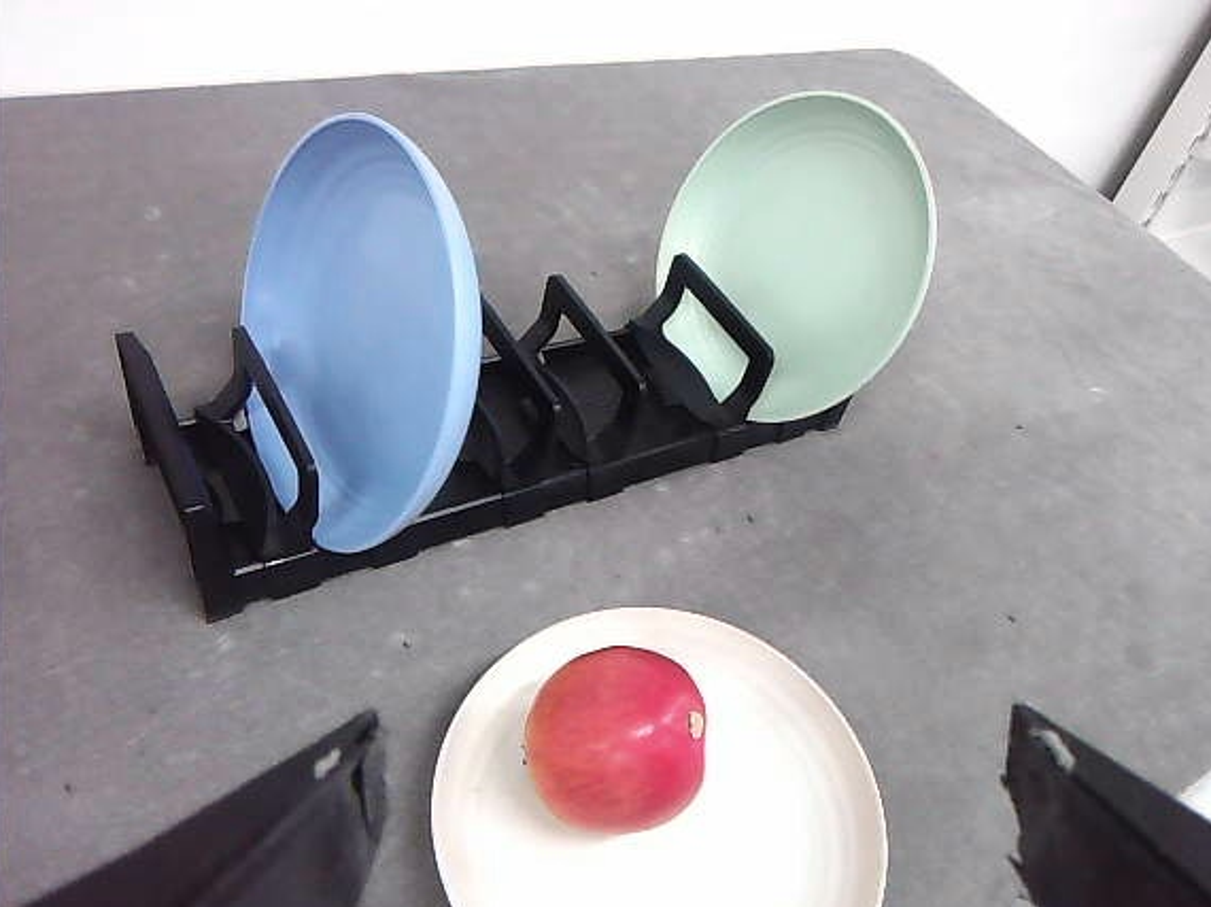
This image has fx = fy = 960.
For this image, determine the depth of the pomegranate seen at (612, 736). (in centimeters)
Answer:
39.3 cm from the camera.
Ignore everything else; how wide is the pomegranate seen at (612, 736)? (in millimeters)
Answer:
I'd put it at 75 mm.
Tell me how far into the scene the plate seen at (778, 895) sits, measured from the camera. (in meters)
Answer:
It's roughly 0.433 m from the lens.
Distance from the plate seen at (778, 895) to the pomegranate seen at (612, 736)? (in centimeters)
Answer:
Around 11.4 cm.
